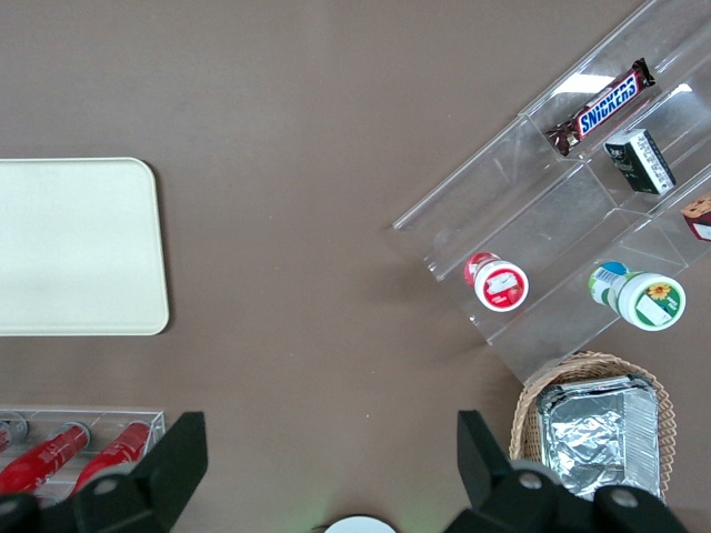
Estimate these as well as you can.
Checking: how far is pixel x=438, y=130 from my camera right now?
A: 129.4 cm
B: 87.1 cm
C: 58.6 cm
C
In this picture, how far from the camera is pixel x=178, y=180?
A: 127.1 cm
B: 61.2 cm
B
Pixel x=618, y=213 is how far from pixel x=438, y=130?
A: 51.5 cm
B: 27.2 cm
B
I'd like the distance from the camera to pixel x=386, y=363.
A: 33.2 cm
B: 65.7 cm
B
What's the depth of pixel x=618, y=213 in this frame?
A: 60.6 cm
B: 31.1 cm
A
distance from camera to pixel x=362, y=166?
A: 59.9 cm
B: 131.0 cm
A
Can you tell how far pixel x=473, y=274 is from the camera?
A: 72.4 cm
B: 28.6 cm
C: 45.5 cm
C
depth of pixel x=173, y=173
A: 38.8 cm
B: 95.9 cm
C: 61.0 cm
C
